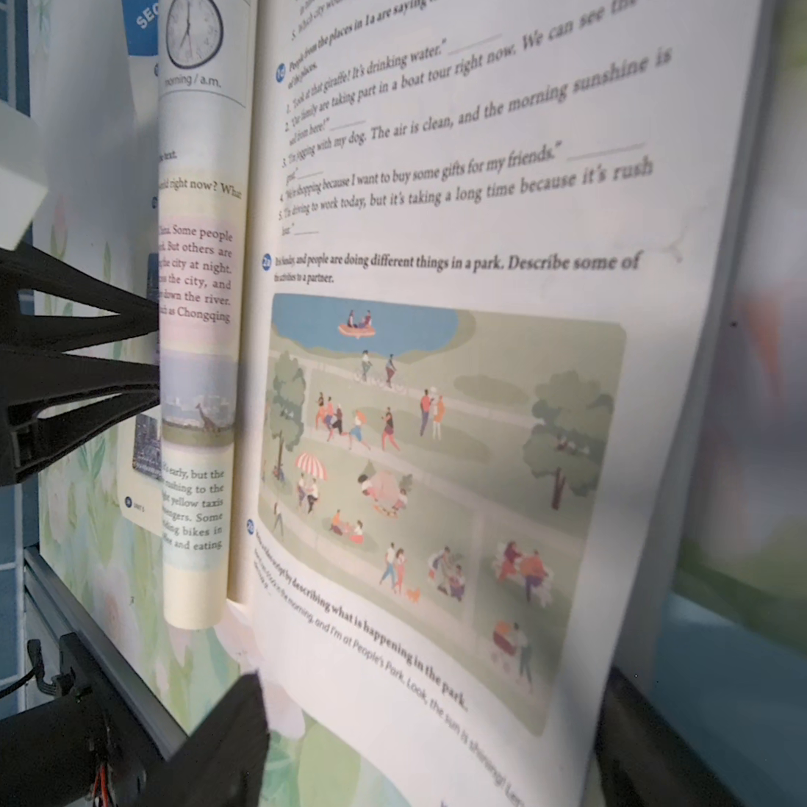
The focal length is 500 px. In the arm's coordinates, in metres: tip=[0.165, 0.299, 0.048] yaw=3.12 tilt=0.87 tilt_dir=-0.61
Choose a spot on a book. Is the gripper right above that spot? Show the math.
Book: at (454, 135)
Spot straight below the gripper: (502, 628)
Error right in the image ≈ -0.012 m
Error up in the image ≈ 0.110 m
Image right, in the arm's axes = (cos(yaw), sin(yaw)) = (cos(3.12), sin(3.12)) = (-1.000, 0.022)
Image up, in the arm's axes = (-sin(yaw), cos(yaw)) = (-0.022, -1.000)
Move = error right * image right + error up * image up = -0.012 * (-1.000, 0.022) + 0.110 * (-0.022, -1.000) = (0.010, -0.110) m
New position = tip + move = (0.165, 0.299) + (0.010, -0.110) = (0.175, 0.189) m
Distance to move = sqrt(0.010^2 + (-0.110)^2) = 0.110 m
Lined up (within 0.02 m)? 0.110 >= 0.02, so no
